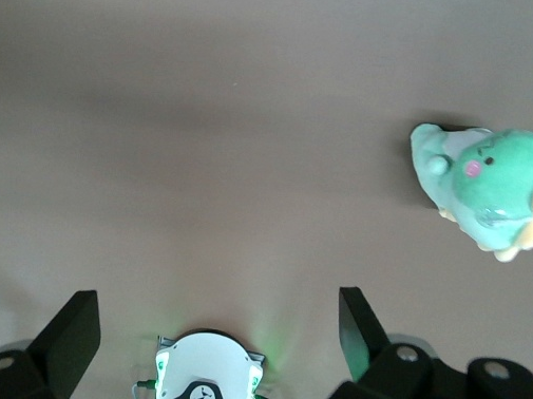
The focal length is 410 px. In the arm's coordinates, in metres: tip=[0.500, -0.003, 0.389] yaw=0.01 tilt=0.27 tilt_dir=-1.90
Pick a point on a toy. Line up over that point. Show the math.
Toy: pixel (502, 183)
Where the gripper would land: (262, 83)
Gap right in the image ≈ 0.235 m
Gap up in the image ≈ -0.056 m
Image right, in the arm's axes = (cos(yaw), sin(yaw)) = (cos(0.01), sin(0.01)) = (1.000, 0.010)
Image up, in the arm's axes = (-sin(yaw), cos(yaw)) = (-0.010, 1.000)
Move = gap right * image right + gap up * image up = 0.235 * (1.000, 0.010) + (-0.056) * (-0.010, 1.000) = (0.236, -0.054) m
Target = tip + move = (0.500, -0.003) + (0.236, -0.054) = (0.736, -0.057) m
Length of the move = sqrt(0.236^2 + (-0.054)^2) = 0.242 m
Lined up before moving (within 0.02 m)? 0.242 >= 0.02, so no
